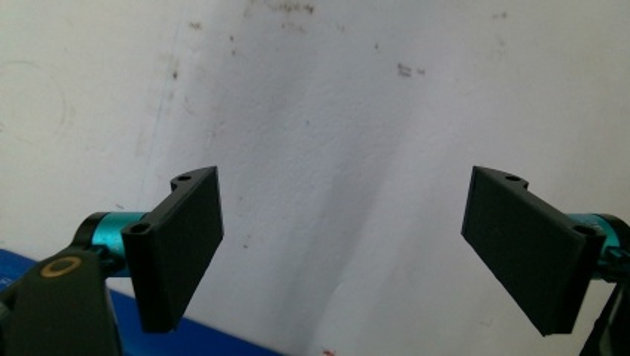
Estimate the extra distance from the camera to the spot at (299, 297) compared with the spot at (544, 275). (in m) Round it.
0.14 m
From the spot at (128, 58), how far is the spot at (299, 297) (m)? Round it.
0.19 m
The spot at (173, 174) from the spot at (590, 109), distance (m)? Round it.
0.25 m
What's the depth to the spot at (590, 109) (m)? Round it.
0.18 m
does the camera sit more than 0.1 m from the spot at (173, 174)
Yes
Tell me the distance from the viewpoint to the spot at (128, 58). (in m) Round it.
0.20 m
